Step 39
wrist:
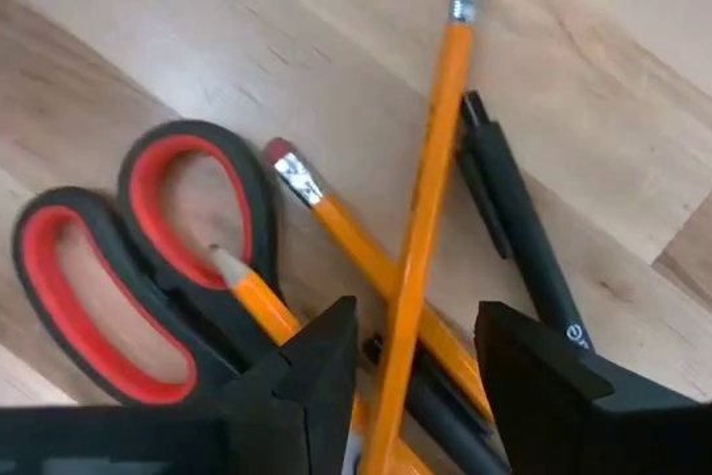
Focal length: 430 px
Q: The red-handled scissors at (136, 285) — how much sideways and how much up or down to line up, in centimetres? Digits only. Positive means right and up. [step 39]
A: -8, 0
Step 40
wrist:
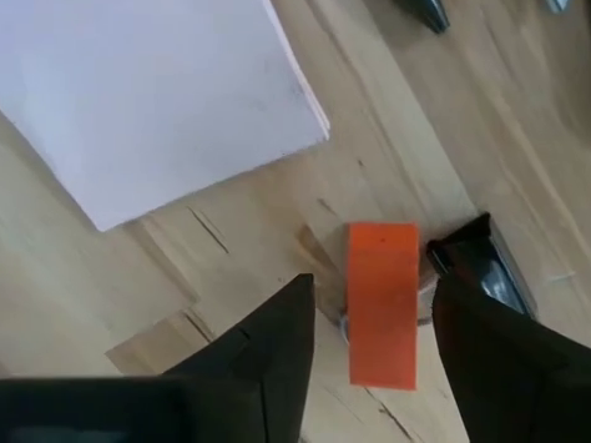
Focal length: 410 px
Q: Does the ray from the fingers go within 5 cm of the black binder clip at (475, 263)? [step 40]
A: yes
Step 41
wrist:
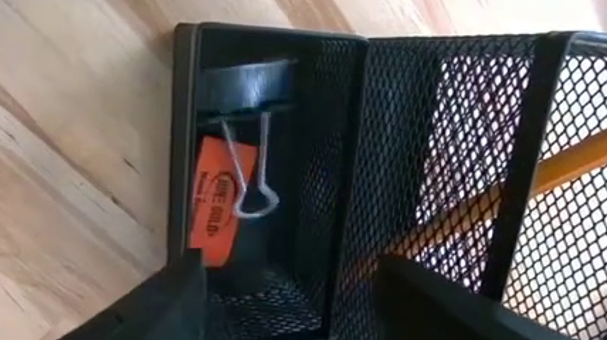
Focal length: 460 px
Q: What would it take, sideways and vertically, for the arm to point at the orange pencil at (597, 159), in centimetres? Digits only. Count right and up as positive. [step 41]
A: 7, 2
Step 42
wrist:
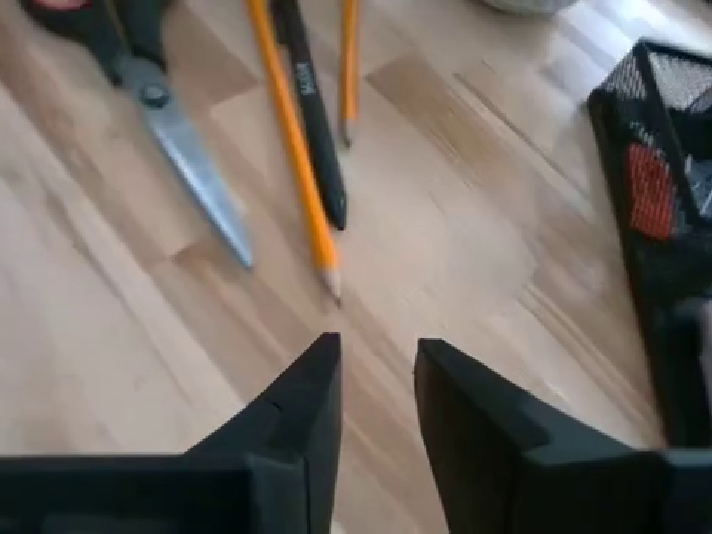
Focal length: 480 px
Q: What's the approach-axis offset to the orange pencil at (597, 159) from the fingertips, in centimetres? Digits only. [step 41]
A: 1
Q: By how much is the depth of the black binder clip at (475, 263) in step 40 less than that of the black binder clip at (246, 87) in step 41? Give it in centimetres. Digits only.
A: 5
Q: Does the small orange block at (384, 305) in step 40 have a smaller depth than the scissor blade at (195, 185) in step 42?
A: yes
